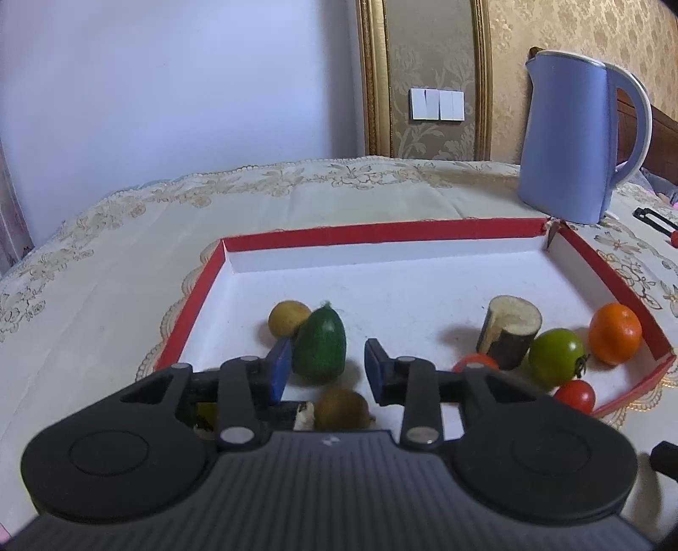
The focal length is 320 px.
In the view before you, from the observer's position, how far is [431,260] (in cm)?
25.9

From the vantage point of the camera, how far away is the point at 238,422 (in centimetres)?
6.5

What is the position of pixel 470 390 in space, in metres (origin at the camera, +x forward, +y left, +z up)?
(0.077, -0.039, -0.034)

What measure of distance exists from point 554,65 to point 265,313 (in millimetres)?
438

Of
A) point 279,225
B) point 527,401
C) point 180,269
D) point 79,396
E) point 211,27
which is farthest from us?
point 211,27

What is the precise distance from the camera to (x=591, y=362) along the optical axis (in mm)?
149

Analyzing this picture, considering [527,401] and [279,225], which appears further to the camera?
[279,225]

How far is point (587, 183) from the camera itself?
29.6 cm

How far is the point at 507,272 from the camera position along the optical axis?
0.238 metres

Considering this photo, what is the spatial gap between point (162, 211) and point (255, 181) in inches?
6.31

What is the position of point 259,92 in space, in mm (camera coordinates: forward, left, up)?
(741, 193, 471)

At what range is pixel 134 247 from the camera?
0.335 metres

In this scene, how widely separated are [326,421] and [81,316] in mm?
256

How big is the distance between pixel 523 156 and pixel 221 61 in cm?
75.2

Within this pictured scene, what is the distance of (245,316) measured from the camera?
0.218 metres

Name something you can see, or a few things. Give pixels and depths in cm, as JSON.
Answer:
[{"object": "green avocado-like fruit", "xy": [321, 343], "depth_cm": 14.6}, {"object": "red tray", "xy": [189, 314], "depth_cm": 18.1}]

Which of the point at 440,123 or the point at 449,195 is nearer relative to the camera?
the point at 449,195

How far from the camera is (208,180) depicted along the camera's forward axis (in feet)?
1.758
